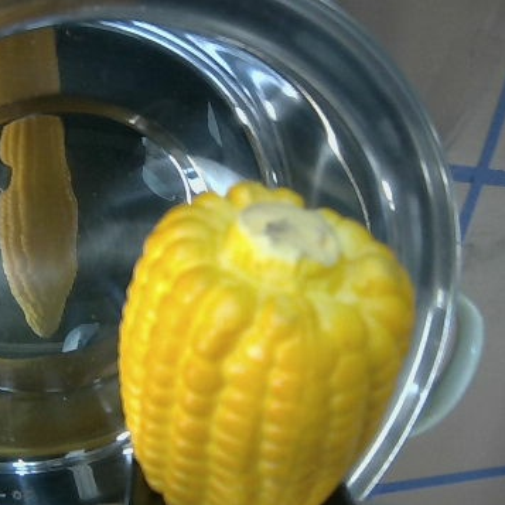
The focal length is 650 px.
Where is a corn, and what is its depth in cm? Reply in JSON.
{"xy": [266, 323], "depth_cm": 10.5}
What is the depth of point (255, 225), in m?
0.113
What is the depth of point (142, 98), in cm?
26.2
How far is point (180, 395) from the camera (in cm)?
11.3
